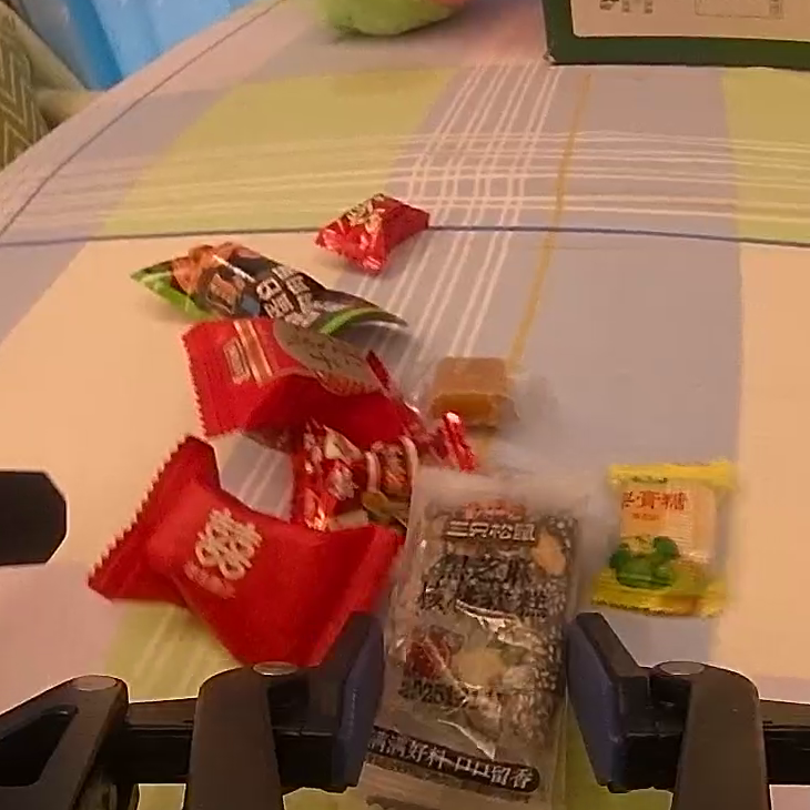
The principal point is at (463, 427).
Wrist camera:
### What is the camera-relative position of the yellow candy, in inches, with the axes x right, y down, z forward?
(1.8, 1.0, 7.7)

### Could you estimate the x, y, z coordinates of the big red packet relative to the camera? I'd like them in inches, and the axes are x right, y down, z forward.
(-2.0, 1.1, 7.3)

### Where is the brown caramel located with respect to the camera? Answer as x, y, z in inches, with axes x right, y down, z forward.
(0.0, -0.5, 9.3)

